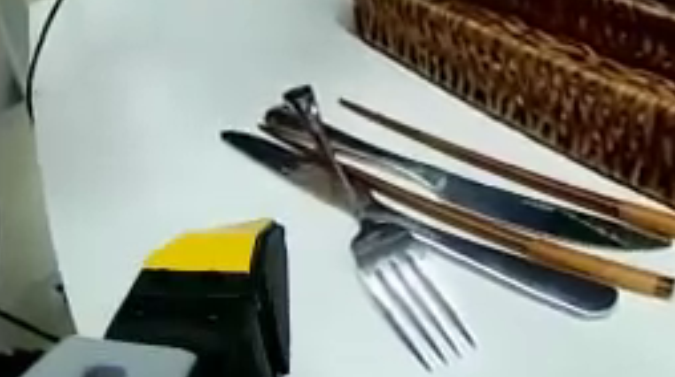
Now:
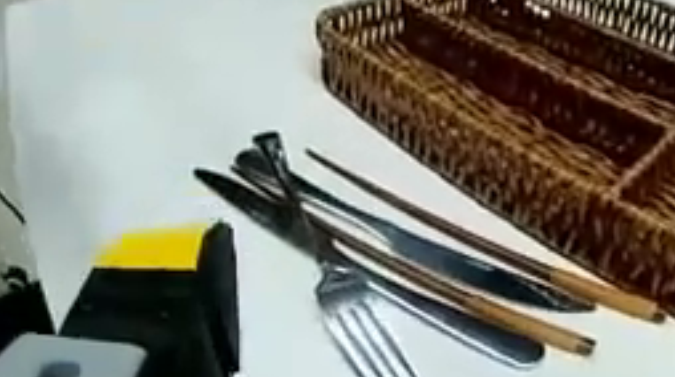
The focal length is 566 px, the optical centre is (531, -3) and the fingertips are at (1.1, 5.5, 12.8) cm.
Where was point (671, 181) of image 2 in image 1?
out of view
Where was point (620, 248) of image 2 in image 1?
out of view
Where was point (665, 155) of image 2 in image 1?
out of view
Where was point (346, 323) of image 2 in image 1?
[389, 281]
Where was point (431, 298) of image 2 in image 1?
[485, 245]
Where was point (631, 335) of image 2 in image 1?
out of view
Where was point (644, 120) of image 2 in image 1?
out of view
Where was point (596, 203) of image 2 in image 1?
[663, 119]
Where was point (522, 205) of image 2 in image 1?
[580, 136]
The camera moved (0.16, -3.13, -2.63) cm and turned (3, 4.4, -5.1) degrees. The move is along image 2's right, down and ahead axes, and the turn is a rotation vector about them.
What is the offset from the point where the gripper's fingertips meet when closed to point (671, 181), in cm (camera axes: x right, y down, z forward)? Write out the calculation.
In image 1: out of view, so can't triangulate
Depth by eye ≈ 33.7 cm
Right of the camera ≈ 8.8 cm
Down from the camera ≈ 11.7 cm
From the fingertips = (right, down, depth) − fingertips = (8.8, 11.7, 33.7) − (1.1, 5.5, 12.8) = (7.7, 6.2, 20.9) cm
Between the fingers? no
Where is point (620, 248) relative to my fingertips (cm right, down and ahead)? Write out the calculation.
In image 1: out of view, so can't triangulate
Depth by eye ≈ 25.7 cm
Right of the camera ≈ 4.4 cm
Down from the camera ≈ 12.4 cm
From the fingertips = (right, down, depth) − fingertips = (4.4, 12.4, 25.7) − (1.1, 5.5, 12.8) = (3.3, 6.9, 12.9) cm
Between the fingers? no
